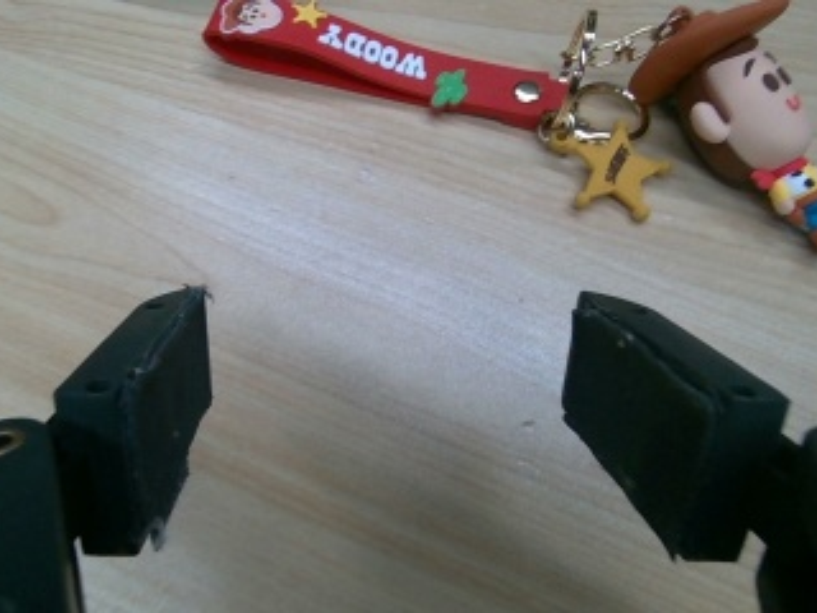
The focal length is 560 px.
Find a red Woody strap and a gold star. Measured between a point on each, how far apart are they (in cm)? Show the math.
Red Woody strap: at (277, 37), depth ~ 15.7 cm
Gold star: at (621, 169), depth ~ 15.0 cm
Offset across the image ~ 10.2 cm
Depth offset = 15.7 - 15.0 = 0.7 cm
Distance = sqrt(offset across the image**2 + depth offset**2) = sqrt(10.2**2 + 0.7**2) = 10.2 cm
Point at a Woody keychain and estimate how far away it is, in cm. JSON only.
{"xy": [708, 70], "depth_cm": 14.3}
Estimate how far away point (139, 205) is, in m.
0.153
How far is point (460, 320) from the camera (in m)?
0.139
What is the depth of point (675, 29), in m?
0.150
